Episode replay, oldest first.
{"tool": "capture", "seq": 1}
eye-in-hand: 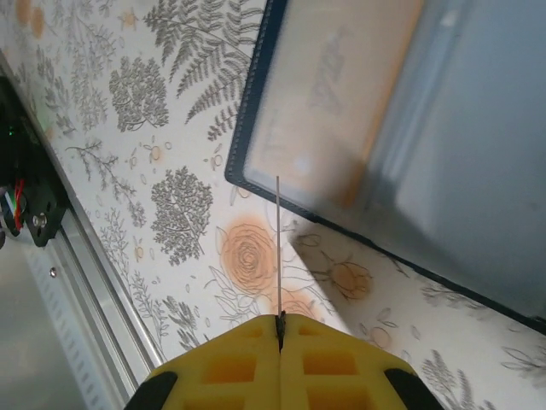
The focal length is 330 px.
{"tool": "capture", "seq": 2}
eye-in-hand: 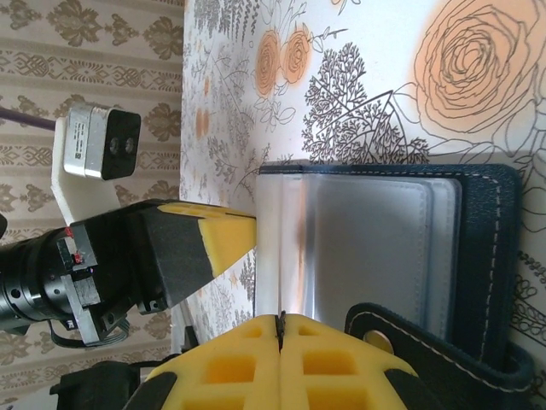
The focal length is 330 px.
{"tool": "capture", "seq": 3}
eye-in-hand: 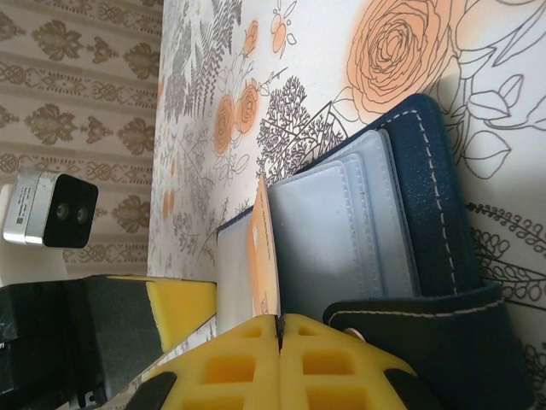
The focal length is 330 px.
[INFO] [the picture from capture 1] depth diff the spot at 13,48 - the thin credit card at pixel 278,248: 0.185 meters
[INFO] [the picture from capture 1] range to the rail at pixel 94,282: 0.278 meters
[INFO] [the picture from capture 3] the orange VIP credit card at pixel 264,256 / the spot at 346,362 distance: 0.053 meters
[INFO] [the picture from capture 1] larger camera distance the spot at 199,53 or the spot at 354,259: The spot at 199,53
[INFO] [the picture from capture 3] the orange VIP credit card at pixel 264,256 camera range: 0.116 meters
